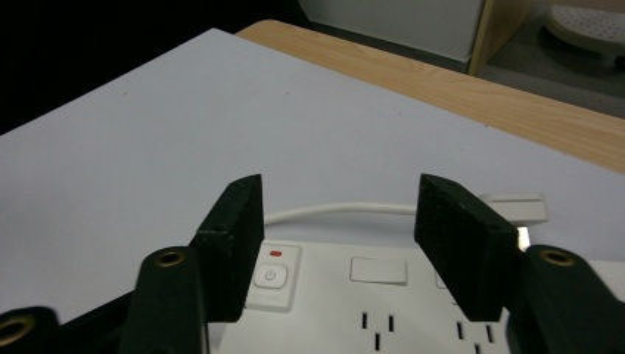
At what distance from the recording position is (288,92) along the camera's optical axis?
0.34 m

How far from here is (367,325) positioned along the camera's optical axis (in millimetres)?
155

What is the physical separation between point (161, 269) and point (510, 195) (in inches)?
7.23

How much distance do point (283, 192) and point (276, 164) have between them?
0.03m

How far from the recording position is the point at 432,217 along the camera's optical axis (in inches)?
3.72

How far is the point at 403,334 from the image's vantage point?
150 millimetres

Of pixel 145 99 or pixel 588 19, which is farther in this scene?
pixel 588 19

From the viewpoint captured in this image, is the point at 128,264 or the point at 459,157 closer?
the point at 128,264

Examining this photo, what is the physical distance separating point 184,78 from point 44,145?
0.16 metres

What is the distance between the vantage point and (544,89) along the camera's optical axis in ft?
4.09

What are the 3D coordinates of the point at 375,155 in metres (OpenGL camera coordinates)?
(0.052, 0.017, -0.264)

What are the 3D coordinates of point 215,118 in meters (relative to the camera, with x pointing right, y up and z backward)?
(-0.098, 0.059, -0.328)

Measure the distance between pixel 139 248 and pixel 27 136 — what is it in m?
0.24

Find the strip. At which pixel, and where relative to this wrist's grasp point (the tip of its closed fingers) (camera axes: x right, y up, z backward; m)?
(383, 294), offset (0.028, -0.053, -0.051)

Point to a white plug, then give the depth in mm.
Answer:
(519, 207), 177 mm

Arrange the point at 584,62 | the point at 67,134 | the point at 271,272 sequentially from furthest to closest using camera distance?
the point at 584,62, the point at 67,134, the point at 271,272

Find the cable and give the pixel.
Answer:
(339, 207)

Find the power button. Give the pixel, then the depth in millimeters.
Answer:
[271, 275], 177 millimeters

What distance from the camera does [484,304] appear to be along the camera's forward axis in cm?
7.4

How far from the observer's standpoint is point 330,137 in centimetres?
28.6

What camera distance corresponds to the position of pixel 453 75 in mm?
362
